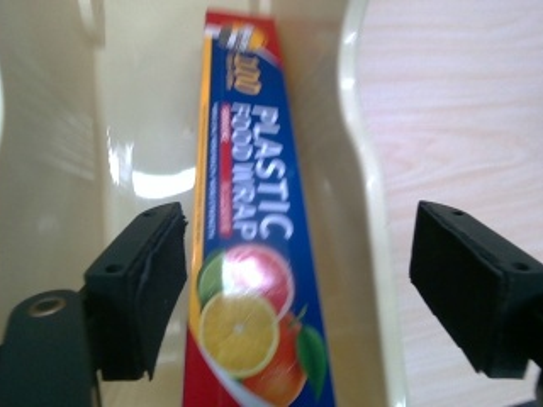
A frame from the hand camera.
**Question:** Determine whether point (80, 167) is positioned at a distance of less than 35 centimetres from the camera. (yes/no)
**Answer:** Yes.

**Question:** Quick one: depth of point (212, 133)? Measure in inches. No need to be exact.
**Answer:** 7

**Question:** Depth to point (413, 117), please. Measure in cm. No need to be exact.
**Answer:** 35

